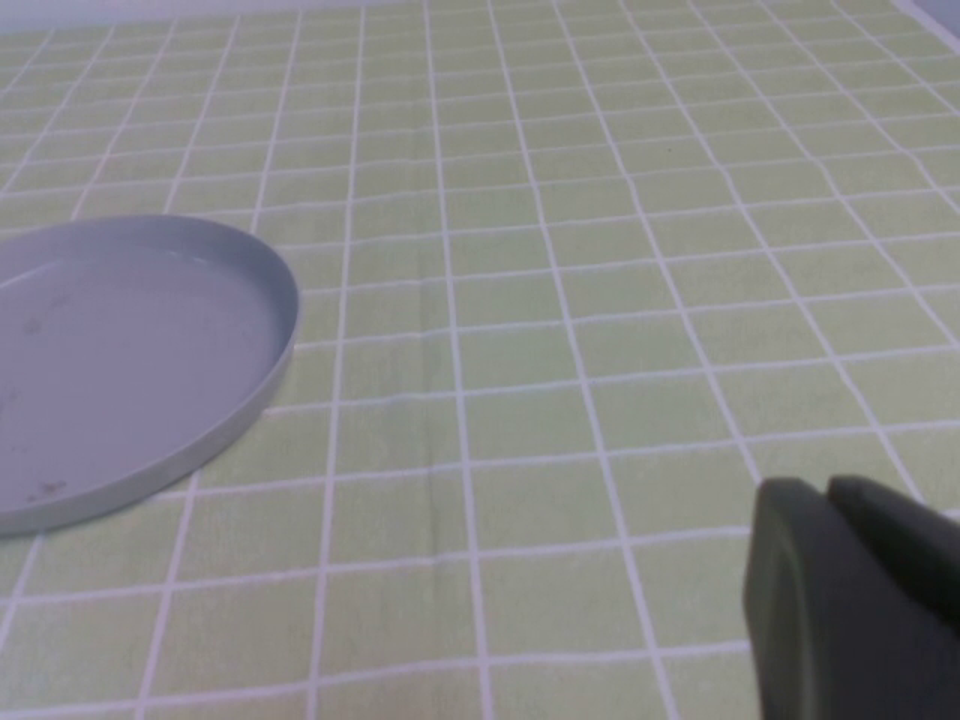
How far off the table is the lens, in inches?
8.9 inches.

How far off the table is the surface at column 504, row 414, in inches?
0.0 inches.

